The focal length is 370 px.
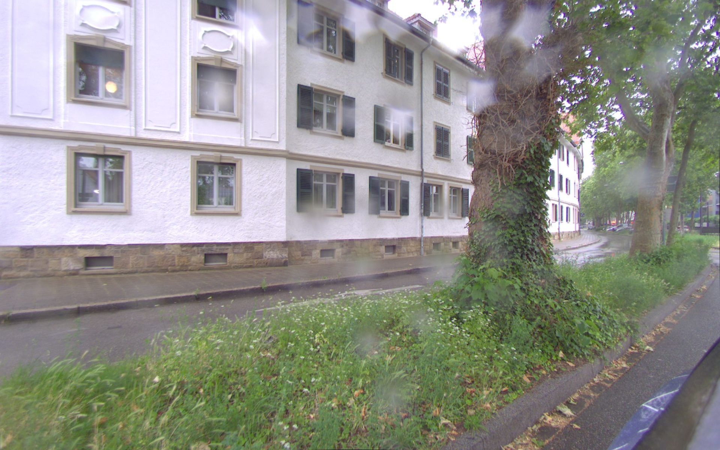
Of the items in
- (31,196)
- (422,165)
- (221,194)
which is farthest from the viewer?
(422,165)

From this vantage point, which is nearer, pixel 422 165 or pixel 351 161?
pixel 351 161

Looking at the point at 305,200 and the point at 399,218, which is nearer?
the point at 305,200

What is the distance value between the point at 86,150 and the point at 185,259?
3.98 metres

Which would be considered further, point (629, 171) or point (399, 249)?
point (629, 171)

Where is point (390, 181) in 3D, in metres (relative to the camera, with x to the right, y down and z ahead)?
(1.63, -1.74, 17.19)

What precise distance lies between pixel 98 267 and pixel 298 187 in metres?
6.45

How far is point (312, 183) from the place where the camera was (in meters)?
13.6

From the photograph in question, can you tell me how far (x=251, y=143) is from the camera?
12348mm

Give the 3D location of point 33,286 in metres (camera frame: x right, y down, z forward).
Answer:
(-7.48, 1.48, 8.66)

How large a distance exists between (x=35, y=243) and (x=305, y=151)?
825 cm

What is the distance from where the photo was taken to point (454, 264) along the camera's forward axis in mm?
4629

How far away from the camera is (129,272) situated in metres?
10.8

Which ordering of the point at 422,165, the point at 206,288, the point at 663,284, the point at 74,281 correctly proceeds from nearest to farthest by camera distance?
the point at 663,284, the point at 206,288, the point at 74,281, the point at 422,165

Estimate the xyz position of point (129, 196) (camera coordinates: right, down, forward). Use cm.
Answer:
(-659, -68, 1089)

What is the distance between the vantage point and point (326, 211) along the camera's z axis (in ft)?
46.8

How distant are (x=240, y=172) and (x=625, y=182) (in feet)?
191

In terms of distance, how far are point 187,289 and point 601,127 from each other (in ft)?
64.2

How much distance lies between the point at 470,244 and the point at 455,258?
0.58 m

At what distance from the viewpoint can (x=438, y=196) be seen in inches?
763

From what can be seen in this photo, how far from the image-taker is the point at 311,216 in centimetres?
1371

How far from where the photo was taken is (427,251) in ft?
59.0

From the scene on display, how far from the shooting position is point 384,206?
55.3ft
